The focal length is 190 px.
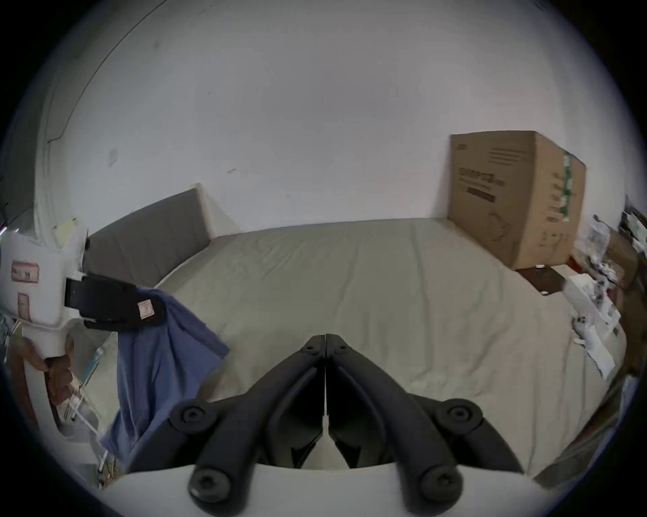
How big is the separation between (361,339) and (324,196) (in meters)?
0.81

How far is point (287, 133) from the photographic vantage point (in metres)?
0.85

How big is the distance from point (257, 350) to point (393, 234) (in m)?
0.71

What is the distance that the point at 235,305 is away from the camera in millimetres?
511

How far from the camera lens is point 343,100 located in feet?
2.42

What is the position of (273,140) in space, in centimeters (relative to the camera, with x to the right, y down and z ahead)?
(-26.7, -63.0, 86.8)

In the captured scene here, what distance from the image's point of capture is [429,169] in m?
0.87

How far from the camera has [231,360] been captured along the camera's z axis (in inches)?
13.57

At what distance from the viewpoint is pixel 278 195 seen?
1.02 meters

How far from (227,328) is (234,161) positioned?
0.93 meters

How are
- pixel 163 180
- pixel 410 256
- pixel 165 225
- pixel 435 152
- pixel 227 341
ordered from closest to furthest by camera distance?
pixel 227 341 < pixel 410 256 < pixel 165 225 < pixel 435 152 < pixel 163 180

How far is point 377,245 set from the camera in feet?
2.42

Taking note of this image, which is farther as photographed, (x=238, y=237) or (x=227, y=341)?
(x=238, y=237)

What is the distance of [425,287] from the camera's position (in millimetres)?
480

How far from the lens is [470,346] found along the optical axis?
11.49 inches

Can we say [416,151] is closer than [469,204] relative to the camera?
No

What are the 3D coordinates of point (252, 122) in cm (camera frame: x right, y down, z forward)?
(-38.6, -73.8, 82.0)

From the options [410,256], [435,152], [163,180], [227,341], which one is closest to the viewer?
[227,341]

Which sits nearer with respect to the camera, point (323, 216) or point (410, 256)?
point (410, 256)

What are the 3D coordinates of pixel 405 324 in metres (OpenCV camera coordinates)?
(0.181, 0.147, 0.385)

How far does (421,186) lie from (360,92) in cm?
59.8

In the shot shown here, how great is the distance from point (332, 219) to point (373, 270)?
1.795 ft

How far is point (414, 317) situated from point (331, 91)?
1035mm
